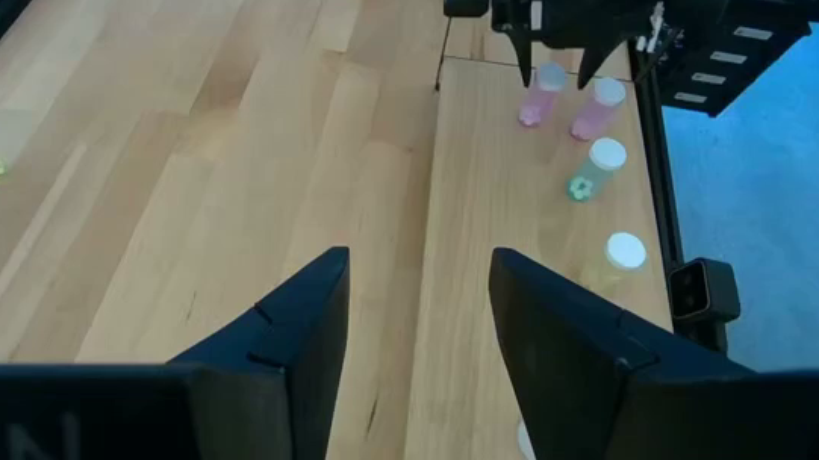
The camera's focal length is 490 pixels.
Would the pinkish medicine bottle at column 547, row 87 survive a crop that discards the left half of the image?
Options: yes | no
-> yes
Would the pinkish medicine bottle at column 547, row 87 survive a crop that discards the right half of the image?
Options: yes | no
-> no
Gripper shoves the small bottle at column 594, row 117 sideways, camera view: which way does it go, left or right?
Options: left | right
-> right
